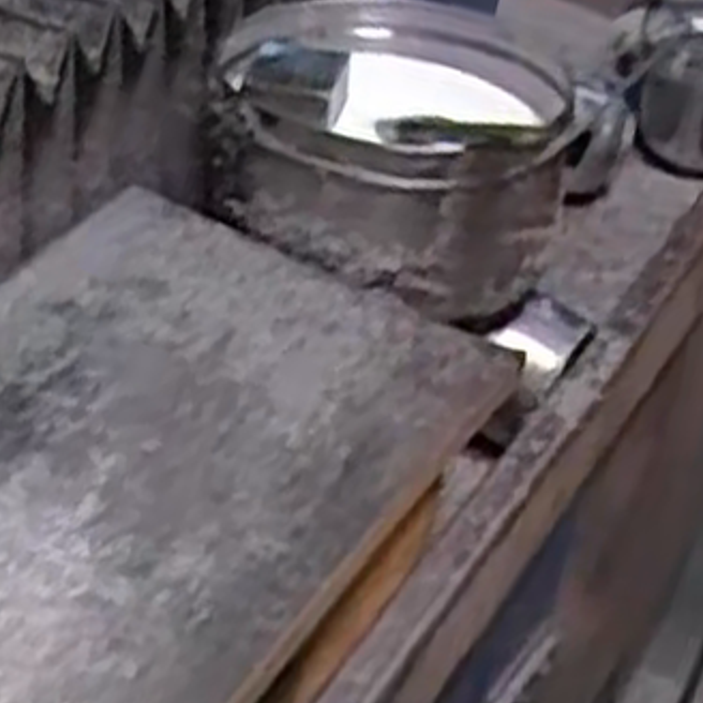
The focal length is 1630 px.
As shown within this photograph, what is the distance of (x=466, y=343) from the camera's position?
25.02 inches

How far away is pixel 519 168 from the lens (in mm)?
635

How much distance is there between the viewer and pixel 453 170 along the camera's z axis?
0.627 m

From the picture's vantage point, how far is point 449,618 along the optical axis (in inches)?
24.09

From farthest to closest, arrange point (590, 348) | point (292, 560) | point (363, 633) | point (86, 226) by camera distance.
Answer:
point (590, 348) > point (86, 226) > point (363, 633) > point (292, 560)

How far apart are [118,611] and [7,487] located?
64 mm

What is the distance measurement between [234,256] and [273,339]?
54 mm

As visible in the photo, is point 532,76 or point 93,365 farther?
point 532,76

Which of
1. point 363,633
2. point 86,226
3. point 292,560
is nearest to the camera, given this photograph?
point 292,560

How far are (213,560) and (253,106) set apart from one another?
8.22 inches

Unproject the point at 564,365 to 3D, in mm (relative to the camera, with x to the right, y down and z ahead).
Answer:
(93, 6, 722)

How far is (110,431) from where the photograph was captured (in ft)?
1.881

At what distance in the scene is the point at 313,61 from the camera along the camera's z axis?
69.9cm

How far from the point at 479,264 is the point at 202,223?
0.114 metres

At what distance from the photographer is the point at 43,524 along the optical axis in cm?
53.2

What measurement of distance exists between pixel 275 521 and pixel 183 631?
5.6 centimetres

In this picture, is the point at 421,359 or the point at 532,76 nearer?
the point at 421,359

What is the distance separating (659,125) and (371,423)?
444mm

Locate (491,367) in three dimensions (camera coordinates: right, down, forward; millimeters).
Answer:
(53, 6, 626)

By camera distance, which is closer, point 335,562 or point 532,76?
point 335,562

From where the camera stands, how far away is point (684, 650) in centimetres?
140.1

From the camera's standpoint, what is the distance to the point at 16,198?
625 millimetres

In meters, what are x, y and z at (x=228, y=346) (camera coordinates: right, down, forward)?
(-0.047, -0.002, 0.621)
